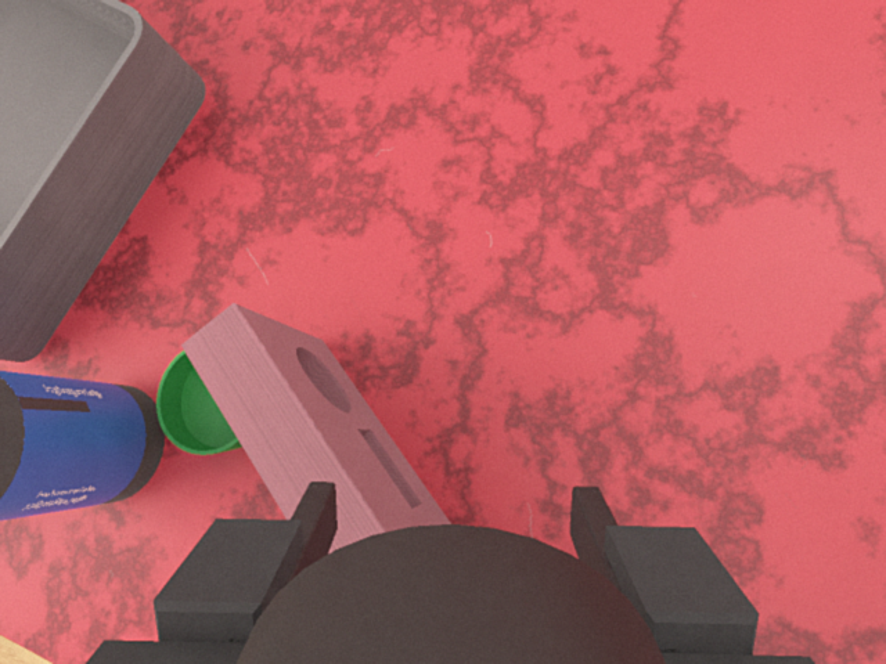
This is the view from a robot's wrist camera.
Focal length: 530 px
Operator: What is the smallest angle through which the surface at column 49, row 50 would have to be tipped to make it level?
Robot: 0 deg.
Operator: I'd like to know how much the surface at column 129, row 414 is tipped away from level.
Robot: 90 deg.
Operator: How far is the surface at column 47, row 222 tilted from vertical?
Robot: 0 deg.
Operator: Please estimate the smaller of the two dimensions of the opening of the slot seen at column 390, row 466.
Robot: 1.9 cm.
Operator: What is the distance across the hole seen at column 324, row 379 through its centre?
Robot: 3.7 cm.
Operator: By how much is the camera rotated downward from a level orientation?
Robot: 75 deg.
